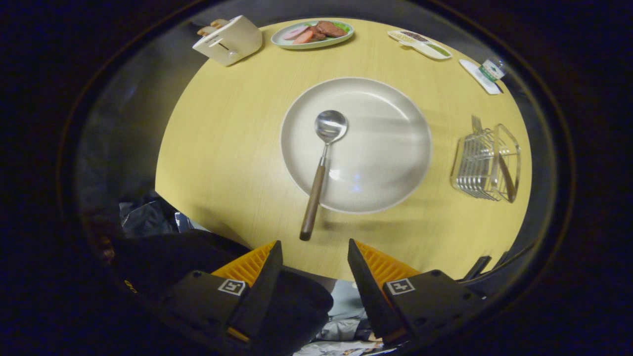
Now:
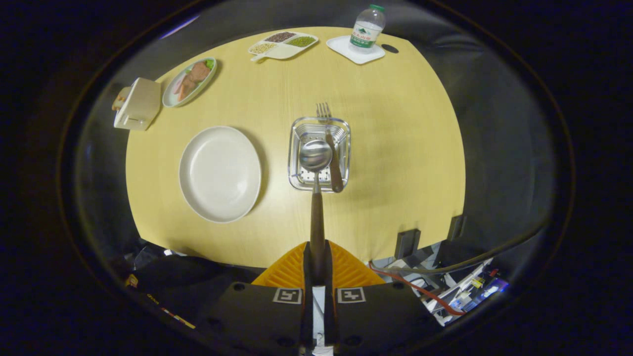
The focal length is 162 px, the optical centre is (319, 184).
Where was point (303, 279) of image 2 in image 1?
on the gripper
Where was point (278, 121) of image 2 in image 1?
[432, 103]
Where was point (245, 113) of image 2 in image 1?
[398, 81]
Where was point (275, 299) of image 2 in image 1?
on the gripper
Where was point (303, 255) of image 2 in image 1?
on the gripper
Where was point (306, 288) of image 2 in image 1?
on the gripper
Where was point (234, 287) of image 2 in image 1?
on the gripper
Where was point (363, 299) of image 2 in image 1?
on the gripper
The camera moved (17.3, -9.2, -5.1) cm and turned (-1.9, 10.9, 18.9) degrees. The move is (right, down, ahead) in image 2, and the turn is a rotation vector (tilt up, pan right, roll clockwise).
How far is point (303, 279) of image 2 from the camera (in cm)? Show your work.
Match in image 1: it moves with the camera, so can't triangulate
Depth by eye ≈ 8.3 cm
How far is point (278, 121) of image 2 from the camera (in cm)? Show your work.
Match in image 1: (432, 103)
Lens distortion: too large to triangulate
Depth by eye ≈ 27.4 cm
